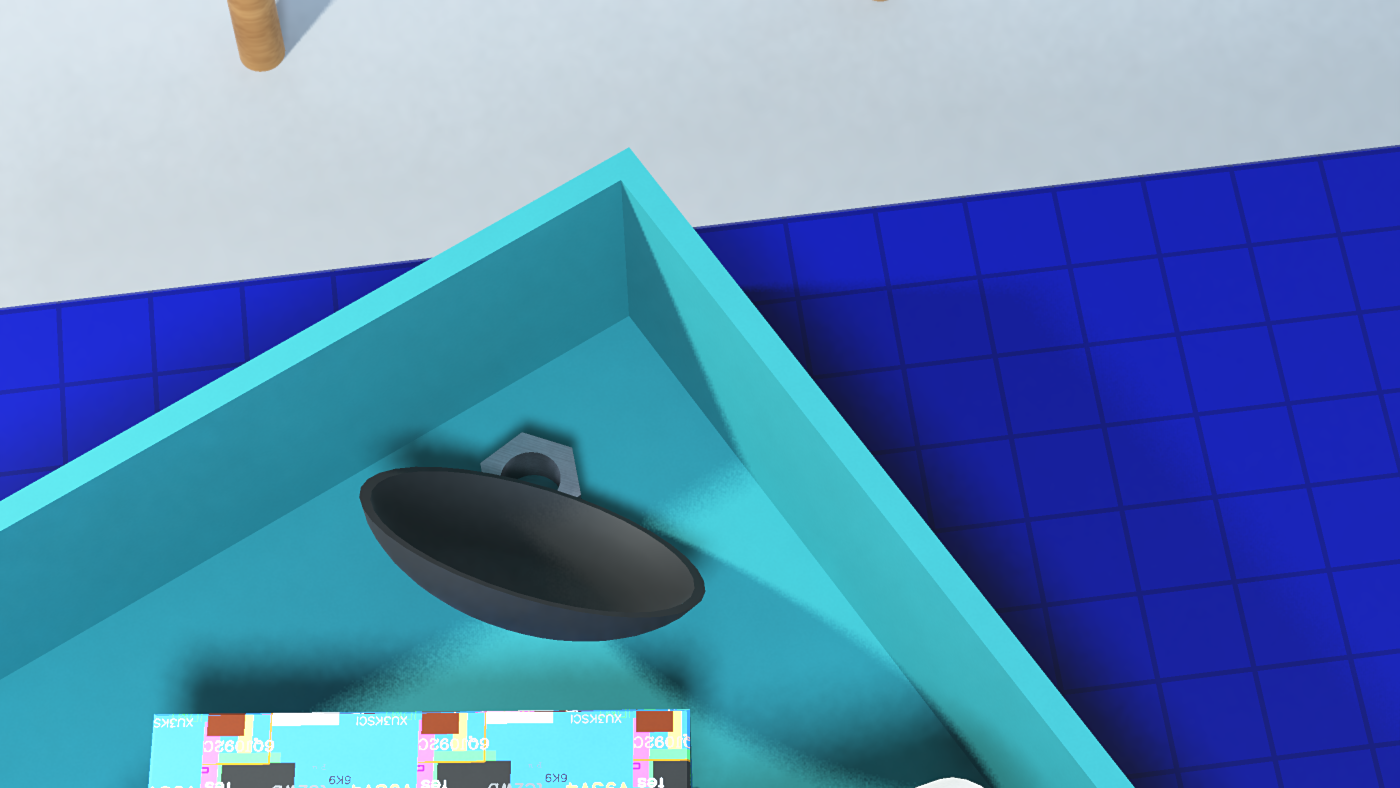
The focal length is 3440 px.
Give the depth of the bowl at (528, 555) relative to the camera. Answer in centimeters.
92.7 centimeters
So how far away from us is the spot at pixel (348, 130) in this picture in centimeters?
206.3 centimeters
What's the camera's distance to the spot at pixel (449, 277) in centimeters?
90.8 centimeters
